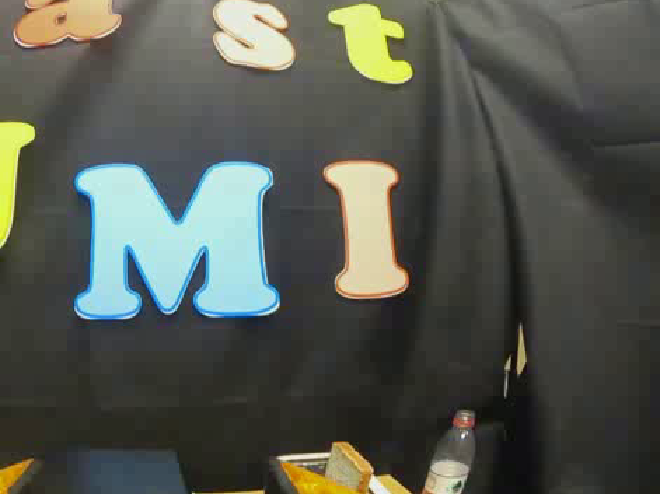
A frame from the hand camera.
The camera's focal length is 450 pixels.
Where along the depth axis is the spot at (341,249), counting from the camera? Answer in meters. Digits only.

0.858

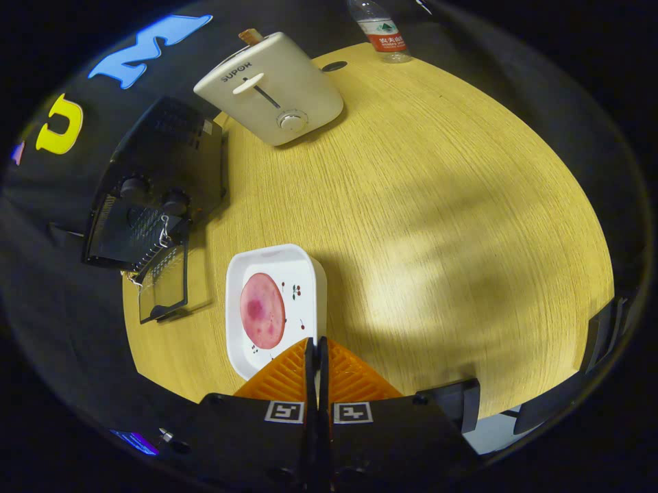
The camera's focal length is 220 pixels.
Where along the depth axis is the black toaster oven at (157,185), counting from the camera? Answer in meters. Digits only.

0.210

